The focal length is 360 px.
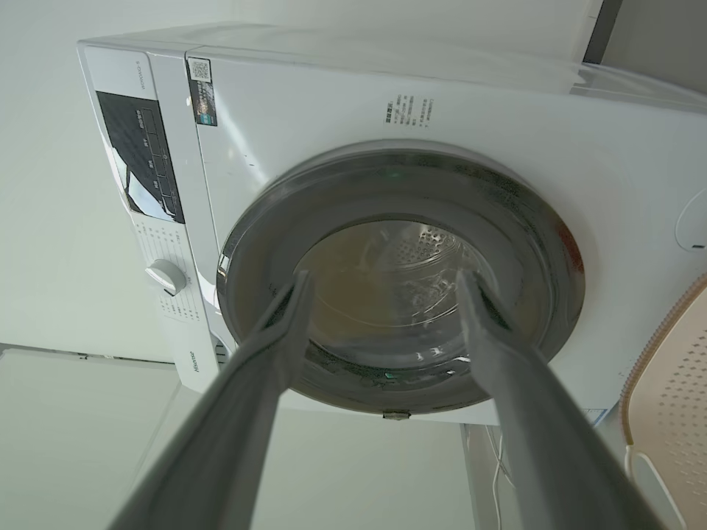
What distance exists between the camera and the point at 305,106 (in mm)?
380

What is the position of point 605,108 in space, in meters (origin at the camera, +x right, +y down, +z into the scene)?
(0.261, -0.163, 0.354)

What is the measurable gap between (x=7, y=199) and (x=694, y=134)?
1.933 metres

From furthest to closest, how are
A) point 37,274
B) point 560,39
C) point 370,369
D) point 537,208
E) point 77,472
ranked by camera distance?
point 37,274, point 77,472, point 560,39, point 370,369, point 537,208

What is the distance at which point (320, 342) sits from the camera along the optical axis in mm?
600

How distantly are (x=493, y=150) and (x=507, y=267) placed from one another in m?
0.148

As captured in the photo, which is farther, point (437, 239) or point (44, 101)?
point (44, 101)

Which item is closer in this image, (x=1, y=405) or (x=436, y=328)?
(x=436, y=328)

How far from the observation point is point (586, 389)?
62.8 centimetres

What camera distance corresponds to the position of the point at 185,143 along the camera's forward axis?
1.399ft

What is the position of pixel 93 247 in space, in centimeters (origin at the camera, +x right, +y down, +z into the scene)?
(-101.3, -6.8, 147.2)

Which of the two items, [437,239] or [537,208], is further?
[437,239]

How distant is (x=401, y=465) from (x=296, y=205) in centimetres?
124.2

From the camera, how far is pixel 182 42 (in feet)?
1.333

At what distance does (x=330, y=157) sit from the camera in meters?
0.383

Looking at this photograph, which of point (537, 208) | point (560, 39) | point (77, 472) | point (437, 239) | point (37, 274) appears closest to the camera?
point (537, 208)

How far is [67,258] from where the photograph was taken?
1.522 metres

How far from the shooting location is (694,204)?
0.407 metres

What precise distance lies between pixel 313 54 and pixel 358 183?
0.486 feet

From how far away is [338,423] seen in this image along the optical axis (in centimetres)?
141.4

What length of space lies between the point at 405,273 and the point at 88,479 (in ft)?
4.792

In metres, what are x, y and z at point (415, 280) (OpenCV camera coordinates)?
(0.098, 0.025, 0.577)

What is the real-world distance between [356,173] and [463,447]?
137.9cm
